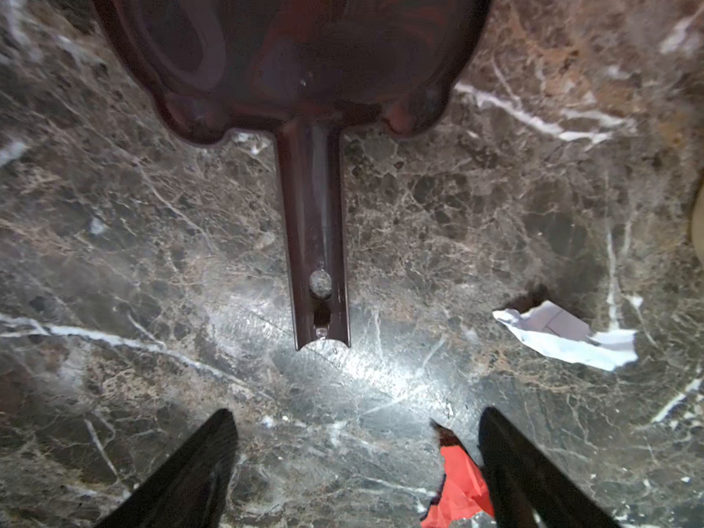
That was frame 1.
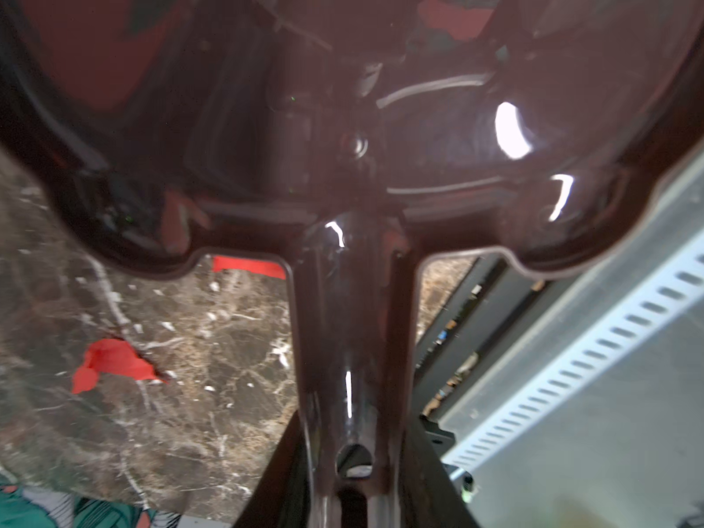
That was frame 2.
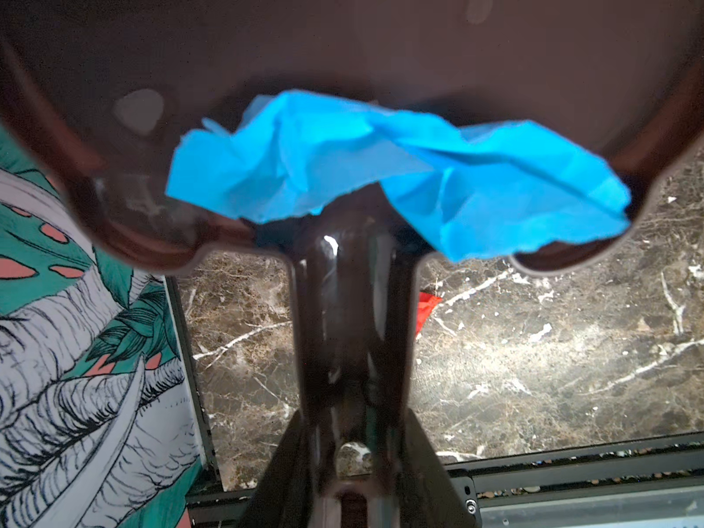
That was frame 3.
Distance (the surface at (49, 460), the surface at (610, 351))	62.8 centimeters
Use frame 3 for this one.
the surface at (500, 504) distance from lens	38.9 centimeters
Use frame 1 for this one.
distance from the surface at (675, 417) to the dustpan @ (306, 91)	30.1 centimeters
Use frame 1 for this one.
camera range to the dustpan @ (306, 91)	13.3 centimeters
